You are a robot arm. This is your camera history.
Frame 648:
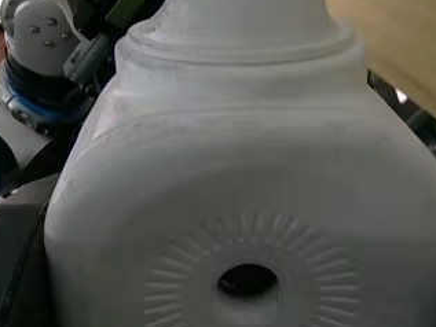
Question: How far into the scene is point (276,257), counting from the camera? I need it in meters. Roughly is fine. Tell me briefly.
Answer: The camera depth at point (276,257) is 0.07 metres.

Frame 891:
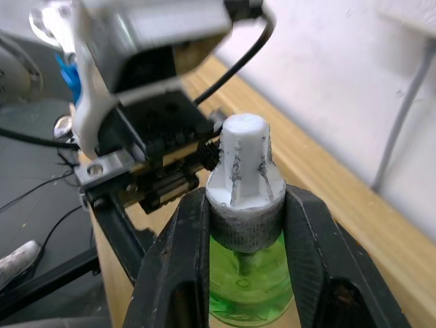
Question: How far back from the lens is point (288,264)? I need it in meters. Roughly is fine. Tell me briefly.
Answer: The camera depth at point (288,264) is 0.08 metres.

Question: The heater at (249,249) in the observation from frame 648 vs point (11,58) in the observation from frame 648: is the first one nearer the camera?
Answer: Yes.

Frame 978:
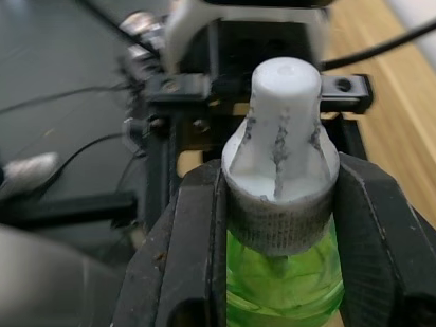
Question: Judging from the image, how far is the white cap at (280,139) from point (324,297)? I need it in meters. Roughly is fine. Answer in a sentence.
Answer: Taking depth into account, the white cap at (280,139) and point (324,297) are 0.05 metres apart.

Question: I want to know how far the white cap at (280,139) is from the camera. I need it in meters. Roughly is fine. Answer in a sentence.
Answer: The estimated depth of the white cap at (280,139) from the camera is 0.08 metres.

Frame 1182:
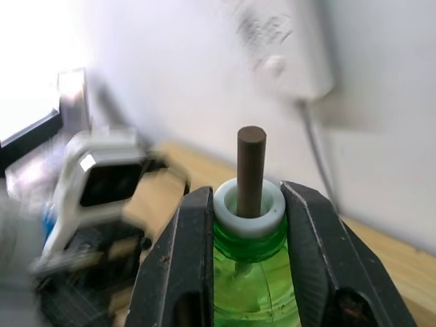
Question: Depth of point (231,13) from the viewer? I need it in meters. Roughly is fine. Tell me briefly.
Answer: Measured from the camera, point (231,13) is 0.27 metres away.

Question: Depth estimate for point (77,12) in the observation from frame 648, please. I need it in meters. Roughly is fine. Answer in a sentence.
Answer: Judging by eye, point (77,12) in the observation from frame 648 is 0.17 metres from the camera.

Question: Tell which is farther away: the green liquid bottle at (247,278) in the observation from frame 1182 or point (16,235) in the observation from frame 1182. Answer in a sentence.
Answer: Between the green liquid bottle at (247,278) in the observation from frame 1182 and point (16,235) in the observation from frame 1182, the greater distance from the camera belongs to point (16,235) in the observation from frame 1182.

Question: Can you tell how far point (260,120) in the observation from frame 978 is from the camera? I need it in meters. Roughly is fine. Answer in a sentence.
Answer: The range from the camera to point (260,120) in the observation from frame 978 is 0.08 metres.

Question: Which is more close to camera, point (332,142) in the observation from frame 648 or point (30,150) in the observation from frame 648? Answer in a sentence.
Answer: Of point (332,142) in the observation from frame 648 and point (30,150) in the observation from frame 648, the one in front from the camera's view is point (332,142) in the observation from frame 648.

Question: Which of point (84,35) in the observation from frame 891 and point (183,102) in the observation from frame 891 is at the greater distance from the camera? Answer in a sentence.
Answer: Of point (84,35) in the observation from frame 891 and point (183,102) in the observation from frame 891, the one sitting further away is point (183,102) in the observation from frame 891.

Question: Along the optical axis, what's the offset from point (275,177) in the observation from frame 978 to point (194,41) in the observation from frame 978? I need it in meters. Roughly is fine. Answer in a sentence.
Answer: With point (275,177) in the observation from frame 978 set to zero depth, point (194,41) in the observation from frame 978 sits at 0.07 metres.

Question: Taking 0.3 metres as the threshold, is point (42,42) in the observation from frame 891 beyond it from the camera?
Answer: No.

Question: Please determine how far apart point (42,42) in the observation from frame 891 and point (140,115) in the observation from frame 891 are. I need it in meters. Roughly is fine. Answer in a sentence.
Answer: distance from point (42,42) in the observation from frame 891 to point (140,115) in the observation from frame 891 is roughly 0.10 metres

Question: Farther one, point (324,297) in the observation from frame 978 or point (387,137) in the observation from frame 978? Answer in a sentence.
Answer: Out of point (324,297) in the observation from frame 978 and point (387,137) in the observation from frame 978, the one further from the camera is point (387,137) in the observation from frame 978.

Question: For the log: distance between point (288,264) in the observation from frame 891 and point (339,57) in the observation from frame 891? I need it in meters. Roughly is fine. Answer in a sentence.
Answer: From point (288,264) in the observation from frame 891 to point (339,57) in the observation from frame 891 it is 0.27 metres.

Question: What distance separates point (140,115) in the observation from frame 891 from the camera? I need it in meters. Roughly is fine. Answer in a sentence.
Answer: The camera sees point (140,115) in the observation from frame 891 at a depth of 0.13 metres.

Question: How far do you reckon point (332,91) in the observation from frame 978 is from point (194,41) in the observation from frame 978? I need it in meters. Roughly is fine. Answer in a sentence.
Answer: Point (332,91) in the observation from frame 978 and point (194,41) in the observation from frame 978 sit about 0.05 metres from each other.

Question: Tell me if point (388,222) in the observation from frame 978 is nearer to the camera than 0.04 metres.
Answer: No.

